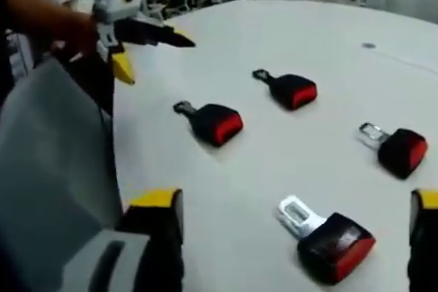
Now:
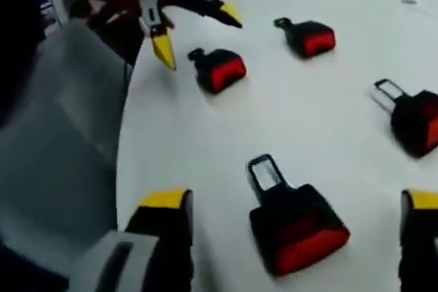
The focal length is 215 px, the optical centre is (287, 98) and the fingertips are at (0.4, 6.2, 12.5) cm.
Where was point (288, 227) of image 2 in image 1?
[333, 246]
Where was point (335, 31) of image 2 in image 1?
[316, 84]
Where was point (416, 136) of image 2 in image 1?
[400, 162]
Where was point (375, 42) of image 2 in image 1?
[348, 89]
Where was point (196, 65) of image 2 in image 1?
[188, 119]
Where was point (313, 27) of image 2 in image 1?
[296, 82]
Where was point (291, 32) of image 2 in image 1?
[273, 85]
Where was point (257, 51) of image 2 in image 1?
[245, 103]
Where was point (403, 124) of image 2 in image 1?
[390, 156]
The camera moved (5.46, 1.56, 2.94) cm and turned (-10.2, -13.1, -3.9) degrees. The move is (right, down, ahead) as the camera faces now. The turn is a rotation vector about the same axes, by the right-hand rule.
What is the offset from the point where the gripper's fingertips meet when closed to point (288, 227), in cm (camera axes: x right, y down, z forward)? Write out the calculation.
In image 1: (333, 246)
Lens distortion: too large to triangulate
Estimated depth ≈ 10.1 cm
Right of the camera ≈ 0.0 cm
Down from the camera ≈ 7.0 cm
From the fingertips = (right, down, depth) - fingertips = (0.0, 7.0, 10.1) - (0.4, 6.2, 12.5) = (-0.4, 0.8, -2.4) cm
Between the fingers? yes
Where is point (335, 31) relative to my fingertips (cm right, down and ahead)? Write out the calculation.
In image 1: (316, 84)
Lens distortion: too large to triangulate
Estimated depth ≈ 32.3 cm
Right of the camera ≈ 7.6 cm
Down from the camera ≈ -10.7 cm
From the fingertips = (right, down, depth) - fingertips = (7.6, -10.7, 32.3) - (0.4, 6.2, 12.5) = (7.2, -16.9, 19.8) cm
Between the fingers? no
